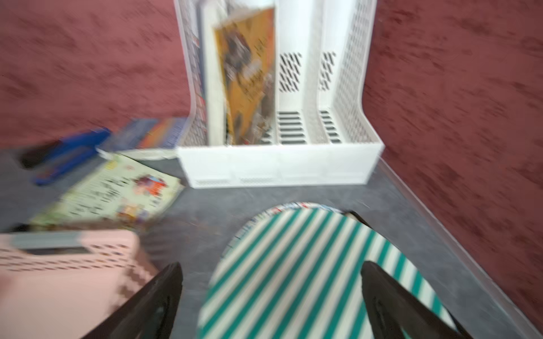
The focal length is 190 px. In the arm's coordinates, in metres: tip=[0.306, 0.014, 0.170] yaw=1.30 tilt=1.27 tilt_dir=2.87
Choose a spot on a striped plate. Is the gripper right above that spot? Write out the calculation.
Striped plate: at (285, 285)
Going straight down, the gripper lands at: (274, 328)
Error right in the picture ≈ 0.013 m
Error up in the picture ≈ 0.037 m
Picture right, in the arm's axes = (cos(yaw), sin(yaw)) = (cos(1.30), sin(1.30)) = (0.267, 0.964)
Picture up, in the arm's axes = (-sin(yaw), cos(yaw)) = (-0.964, 0.267)
Move = error right · picture right + error up · picture up = 0.013 · (0.267, 0.964) + 0.037 · (-0.964, 0.267) = (-0.032, 0.022) m
Goal = tip + move = (0.306, 0.014) + (-0.032, 0.022) = (0.274, 0.036) m
Length of the move = √((-0.032)² + 0.022²) = 0.039 m
Lined up (within 0.02 m)? 0.039 ≥ 0.02, so no
